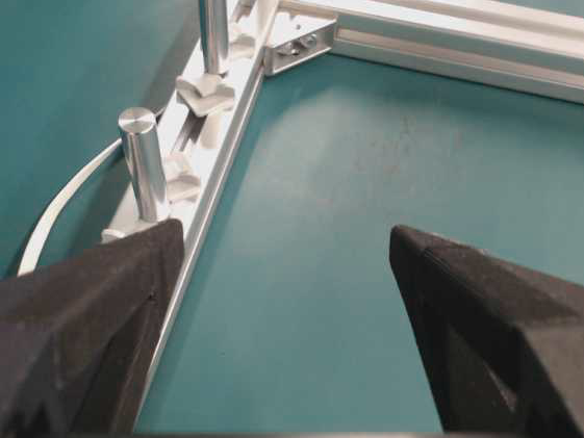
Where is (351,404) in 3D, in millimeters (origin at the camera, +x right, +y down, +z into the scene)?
(22, 68, 245)

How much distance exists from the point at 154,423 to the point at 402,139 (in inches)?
6.86

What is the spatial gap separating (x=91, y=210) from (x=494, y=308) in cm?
22.0

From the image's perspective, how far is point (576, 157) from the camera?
0.323m

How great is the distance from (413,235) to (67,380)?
0.084 m

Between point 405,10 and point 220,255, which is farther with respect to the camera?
point 405,10

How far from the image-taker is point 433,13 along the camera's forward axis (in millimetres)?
337

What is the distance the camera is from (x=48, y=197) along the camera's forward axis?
291 millimetres

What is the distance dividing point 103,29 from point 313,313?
202 millimetres

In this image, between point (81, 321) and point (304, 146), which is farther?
point (304, 146)

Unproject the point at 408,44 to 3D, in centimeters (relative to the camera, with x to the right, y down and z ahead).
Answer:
(6.0, -9.0, 34.1)

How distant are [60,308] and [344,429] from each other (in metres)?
0.164

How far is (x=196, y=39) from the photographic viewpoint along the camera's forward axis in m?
0.356

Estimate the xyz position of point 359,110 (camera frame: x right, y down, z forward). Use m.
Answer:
(0.034, -0.054, 0.332)

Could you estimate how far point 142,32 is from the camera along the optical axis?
357 mm

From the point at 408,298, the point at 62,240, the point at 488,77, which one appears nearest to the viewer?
the point at 408,298

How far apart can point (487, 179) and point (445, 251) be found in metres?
0.187

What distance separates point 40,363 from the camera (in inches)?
3.46

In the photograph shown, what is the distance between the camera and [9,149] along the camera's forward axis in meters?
0.305

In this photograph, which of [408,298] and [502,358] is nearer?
[502,358]

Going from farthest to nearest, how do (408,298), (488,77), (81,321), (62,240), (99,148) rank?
1. (488,77)
2. (99,148)
3. (62,240)
4. (408,298)
5. (81,321)

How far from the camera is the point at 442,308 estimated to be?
0.129 metres

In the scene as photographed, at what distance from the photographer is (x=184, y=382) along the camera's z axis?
0.807 ft
